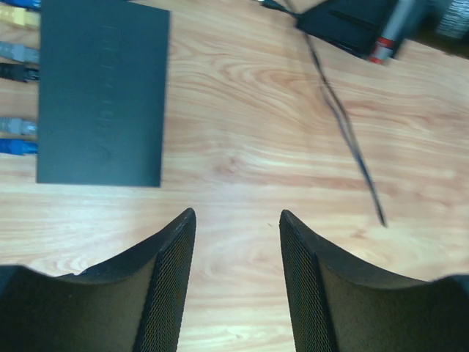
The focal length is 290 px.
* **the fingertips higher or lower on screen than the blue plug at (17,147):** lower
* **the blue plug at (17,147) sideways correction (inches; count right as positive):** -7.0
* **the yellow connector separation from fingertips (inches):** 9.8
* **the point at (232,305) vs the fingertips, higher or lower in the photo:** lower
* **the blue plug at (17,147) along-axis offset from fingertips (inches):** 3.3
